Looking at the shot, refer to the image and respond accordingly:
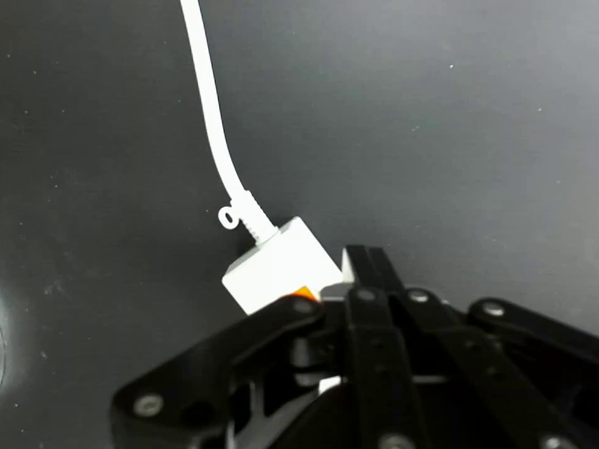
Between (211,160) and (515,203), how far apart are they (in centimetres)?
17.5

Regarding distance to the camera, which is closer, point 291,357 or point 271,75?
point 291,357

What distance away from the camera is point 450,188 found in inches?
10.34

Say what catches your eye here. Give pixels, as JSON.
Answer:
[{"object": "orange switch", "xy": [305, 292]}]

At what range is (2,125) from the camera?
276 millimetres

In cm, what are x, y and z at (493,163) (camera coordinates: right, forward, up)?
(10.8, 25.8, 3.4)

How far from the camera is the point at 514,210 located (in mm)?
262

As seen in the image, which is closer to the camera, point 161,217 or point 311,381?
point 311,381

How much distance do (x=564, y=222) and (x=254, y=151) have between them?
18.0 cm

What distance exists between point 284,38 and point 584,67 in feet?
0.519

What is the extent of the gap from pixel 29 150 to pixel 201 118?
0.366 feet

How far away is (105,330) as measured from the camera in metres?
0.299

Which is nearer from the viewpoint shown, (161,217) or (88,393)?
(161,217)

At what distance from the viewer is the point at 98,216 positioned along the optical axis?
0.928 feet

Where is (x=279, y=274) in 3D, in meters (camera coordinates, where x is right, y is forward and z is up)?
(-0.011, 0.250, -0.028)

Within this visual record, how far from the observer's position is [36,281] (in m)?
0.296

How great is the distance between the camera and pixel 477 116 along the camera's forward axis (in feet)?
0.832

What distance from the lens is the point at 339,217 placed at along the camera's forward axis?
271 mm
